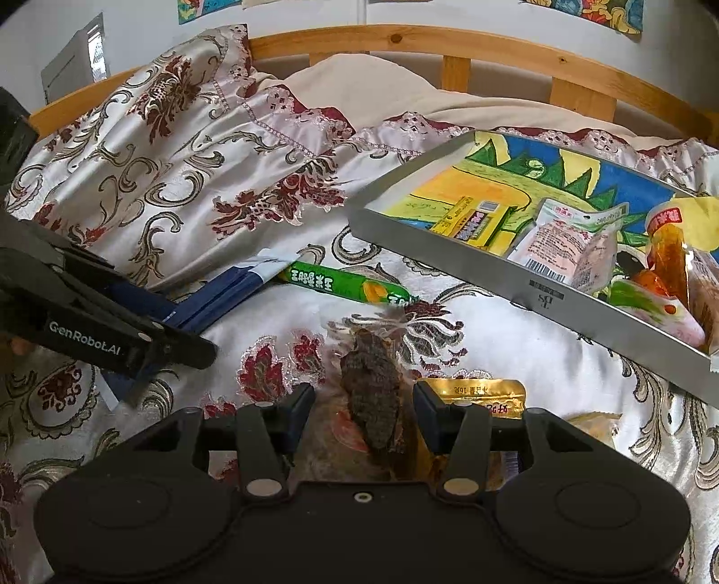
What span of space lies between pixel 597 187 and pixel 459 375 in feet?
0.978

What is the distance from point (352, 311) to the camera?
0.215 metres

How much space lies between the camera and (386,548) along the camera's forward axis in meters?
0.042

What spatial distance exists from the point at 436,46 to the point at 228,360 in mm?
568

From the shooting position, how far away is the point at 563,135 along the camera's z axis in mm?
354

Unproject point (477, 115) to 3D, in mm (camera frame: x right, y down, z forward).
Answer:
(162, -279, 405)

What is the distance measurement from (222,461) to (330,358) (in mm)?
81

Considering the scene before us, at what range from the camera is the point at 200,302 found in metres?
0.208

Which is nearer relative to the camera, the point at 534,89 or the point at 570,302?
the point at 570,302

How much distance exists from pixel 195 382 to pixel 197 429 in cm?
11.9

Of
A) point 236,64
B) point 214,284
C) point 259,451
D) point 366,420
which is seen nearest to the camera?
point 259,451

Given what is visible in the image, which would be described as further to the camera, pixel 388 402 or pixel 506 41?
pixel 506 41

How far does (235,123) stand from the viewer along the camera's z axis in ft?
1.318

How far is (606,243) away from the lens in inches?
7.69

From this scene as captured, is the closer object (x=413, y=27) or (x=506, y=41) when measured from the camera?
(x=506, y=41)

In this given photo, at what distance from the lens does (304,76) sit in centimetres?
46.9

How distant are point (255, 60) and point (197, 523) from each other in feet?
2.570

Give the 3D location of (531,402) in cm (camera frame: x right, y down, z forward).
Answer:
(8.7, 4.8, 15.6)

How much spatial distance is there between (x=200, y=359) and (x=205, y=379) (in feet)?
0.041

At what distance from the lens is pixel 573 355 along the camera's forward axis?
16.8cm

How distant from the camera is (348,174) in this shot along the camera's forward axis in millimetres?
363

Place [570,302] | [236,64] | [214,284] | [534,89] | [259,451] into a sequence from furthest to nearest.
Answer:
[236,64]
[534,89]
[214,284]
[570,302]
[259,451]

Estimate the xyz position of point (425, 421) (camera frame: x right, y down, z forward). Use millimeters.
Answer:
(20, 36, 105)
